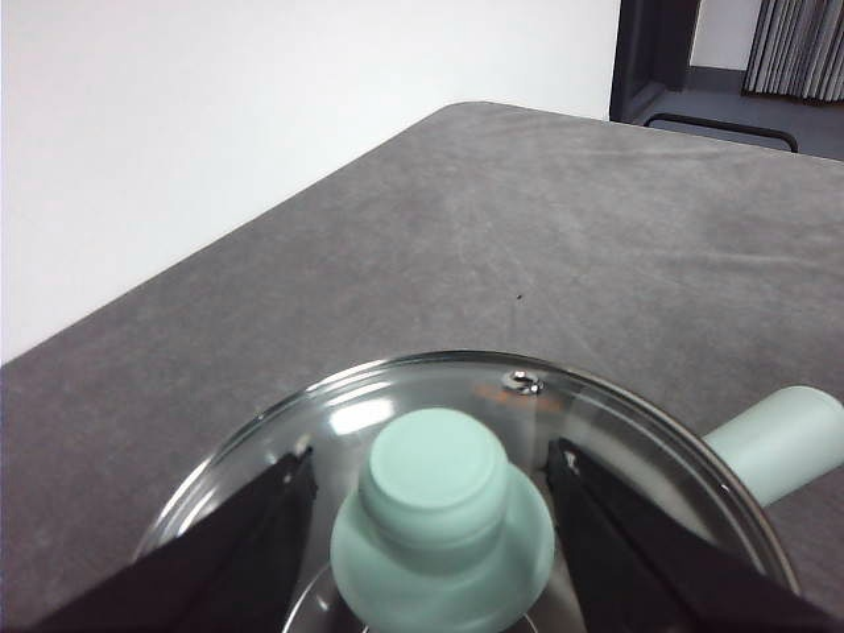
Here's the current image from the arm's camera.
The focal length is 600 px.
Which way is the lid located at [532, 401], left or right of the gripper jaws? Right
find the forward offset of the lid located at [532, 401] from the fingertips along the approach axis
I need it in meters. About 0.068 m
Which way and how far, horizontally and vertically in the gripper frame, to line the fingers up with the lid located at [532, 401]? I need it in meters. 0.032 m to the right, then 0.023 m down
